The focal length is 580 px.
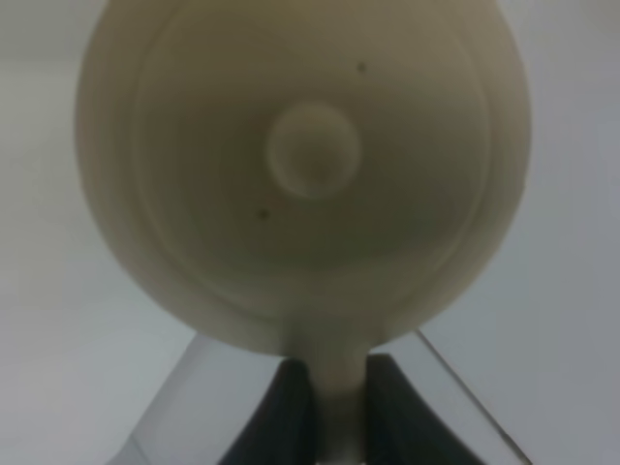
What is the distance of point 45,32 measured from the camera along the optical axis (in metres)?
0.176

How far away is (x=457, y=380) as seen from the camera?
1.113 ft

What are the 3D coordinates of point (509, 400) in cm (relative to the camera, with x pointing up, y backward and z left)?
(-9.0, -32.1, -10.9)

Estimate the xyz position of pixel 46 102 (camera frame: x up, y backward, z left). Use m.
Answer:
(0.045, -0.198, 0.088)

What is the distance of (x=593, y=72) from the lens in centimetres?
27.1

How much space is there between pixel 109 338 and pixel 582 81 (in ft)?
0.990

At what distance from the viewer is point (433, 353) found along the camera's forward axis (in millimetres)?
344

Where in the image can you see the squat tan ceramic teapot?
[302, 165]

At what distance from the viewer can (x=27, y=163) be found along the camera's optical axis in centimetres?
21.4

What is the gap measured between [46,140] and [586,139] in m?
0.235

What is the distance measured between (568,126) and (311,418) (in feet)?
0.763

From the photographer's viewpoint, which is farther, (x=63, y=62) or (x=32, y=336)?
(x=32, y=336)

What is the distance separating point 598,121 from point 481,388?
15.4 centimetres

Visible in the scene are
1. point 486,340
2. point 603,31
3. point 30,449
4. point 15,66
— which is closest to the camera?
point 15,66

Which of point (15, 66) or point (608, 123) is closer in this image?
point (15, 66)

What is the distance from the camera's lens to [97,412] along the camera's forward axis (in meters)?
0.458

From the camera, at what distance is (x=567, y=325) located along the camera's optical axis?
0.974ft

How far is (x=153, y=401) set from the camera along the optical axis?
0.534 m
